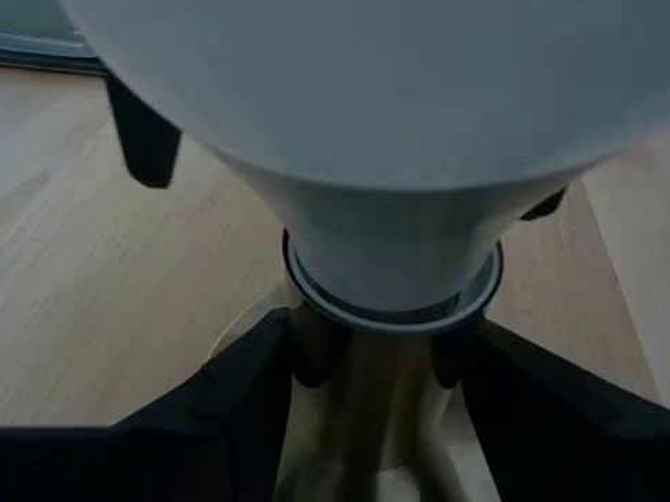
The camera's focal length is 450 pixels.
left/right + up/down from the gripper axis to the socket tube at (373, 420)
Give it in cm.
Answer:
0.2 centimetres to the left; 1.0 centimetres down.
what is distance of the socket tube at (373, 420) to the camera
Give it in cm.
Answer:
9.5 centimetres.
